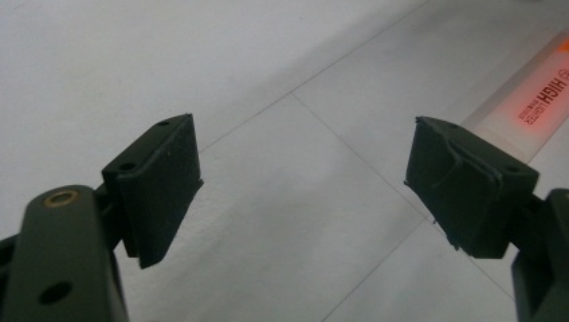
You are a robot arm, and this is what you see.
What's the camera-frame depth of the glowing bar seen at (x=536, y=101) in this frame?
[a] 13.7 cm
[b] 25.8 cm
a
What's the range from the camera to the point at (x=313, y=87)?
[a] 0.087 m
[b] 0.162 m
b
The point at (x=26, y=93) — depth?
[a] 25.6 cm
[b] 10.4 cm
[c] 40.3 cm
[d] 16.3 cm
d
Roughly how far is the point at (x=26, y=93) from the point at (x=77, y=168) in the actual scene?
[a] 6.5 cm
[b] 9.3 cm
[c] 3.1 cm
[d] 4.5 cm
a
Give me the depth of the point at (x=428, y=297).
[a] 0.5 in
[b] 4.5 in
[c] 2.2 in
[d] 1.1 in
b
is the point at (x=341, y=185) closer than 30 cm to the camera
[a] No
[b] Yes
b
